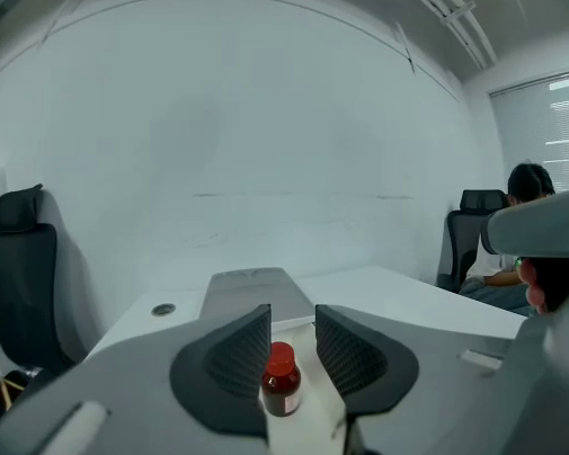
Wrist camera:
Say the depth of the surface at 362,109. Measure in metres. 0.647 m
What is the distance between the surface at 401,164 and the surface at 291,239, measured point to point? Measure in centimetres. 69.6 cm
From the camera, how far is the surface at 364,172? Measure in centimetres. 66.9 cm
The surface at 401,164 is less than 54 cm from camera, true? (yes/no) No
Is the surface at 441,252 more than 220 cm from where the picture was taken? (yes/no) No
